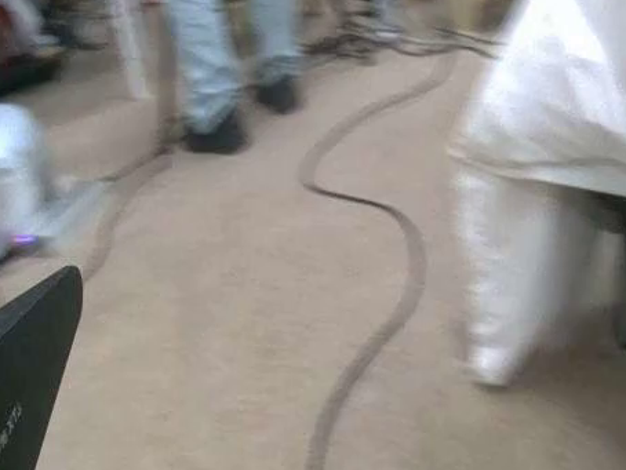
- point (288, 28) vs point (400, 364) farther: point (288, 28)
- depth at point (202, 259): 1.52 m
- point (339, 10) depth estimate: 2.56 m
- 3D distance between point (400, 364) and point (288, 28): 1.11 m
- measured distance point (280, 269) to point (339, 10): 1.36 m
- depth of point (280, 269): 1.40 m
